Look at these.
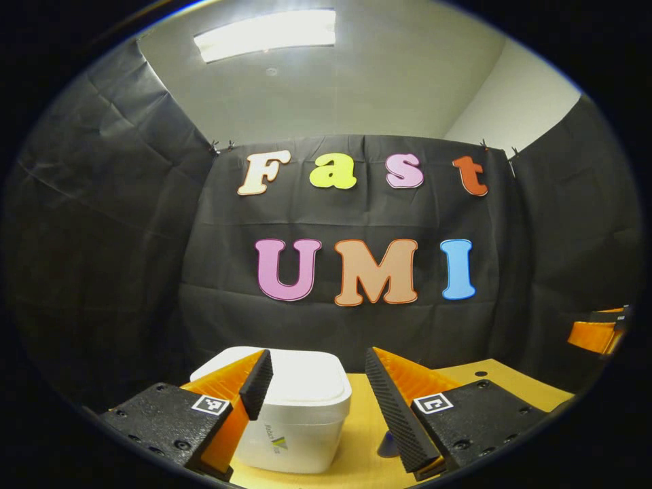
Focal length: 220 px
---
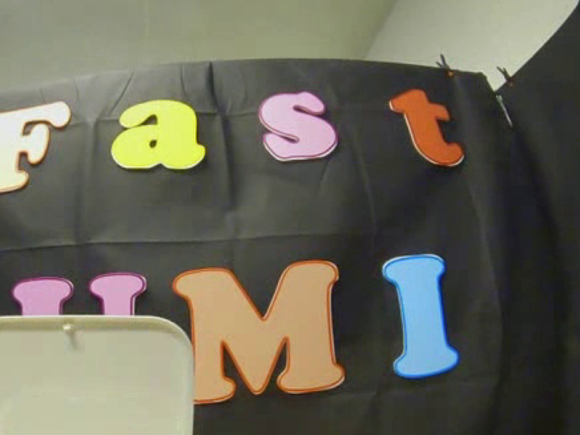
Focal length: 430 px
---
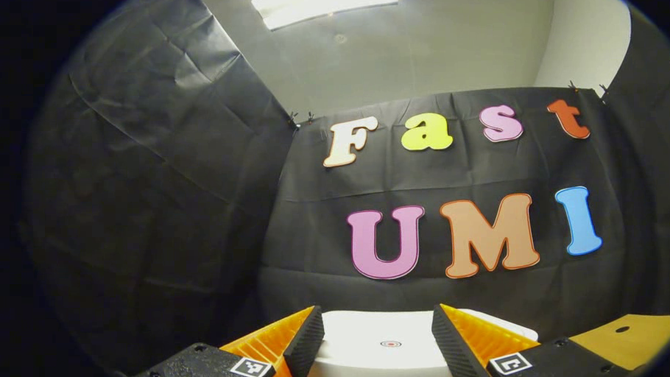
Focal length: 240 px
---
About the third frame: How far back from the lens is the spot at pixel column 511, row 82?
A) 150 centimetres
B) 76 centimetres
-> A) 150 centimetres
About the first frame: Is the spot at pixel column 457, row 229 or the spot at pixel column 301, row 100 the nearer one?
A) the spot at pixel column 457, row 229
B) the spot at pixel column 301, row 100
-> A) the spot at pixel column 457, row 229
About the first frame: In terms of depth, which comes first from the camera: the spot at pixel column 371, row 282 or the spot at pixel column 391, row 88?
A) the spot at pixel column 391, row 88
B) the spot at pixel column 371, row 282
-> B) the spot at pixel column 371, row 282
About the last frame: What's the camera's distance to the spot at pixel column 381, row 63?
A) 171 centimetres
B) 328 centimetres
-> A) 171 centimetres
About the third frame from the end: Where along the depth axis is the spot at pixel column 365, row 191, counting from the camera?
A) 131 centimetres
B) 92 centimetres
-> B) 92 centimetres
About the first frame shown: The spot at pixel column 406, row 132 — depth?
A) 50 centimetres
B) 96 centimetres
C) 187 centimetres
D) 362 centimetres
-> C) 187 centimetres
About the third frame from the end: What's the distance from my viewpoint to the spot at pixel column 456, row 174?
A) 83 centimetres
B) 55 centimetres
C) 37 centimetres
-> A) 83 centimetres
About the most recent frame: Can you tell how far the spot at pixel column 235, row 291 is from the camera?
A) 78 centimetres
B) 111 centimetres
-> A) 78 centimetres
